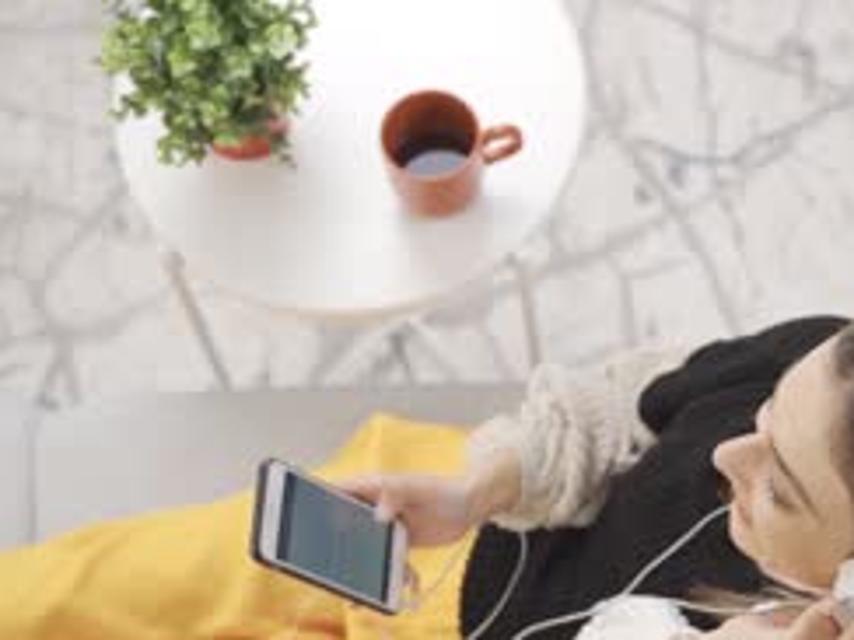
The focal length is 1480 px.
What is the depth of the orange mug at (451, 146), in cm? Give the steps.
Edge pixels: (380, 144), (523, 144)
Physical size ≈ 14.1 cm
Apparent size = 523 - 380 = 143 px
Depth = focal length · physical size / apparent size = 1480 · 14.1 / 143 = 145.9 cm
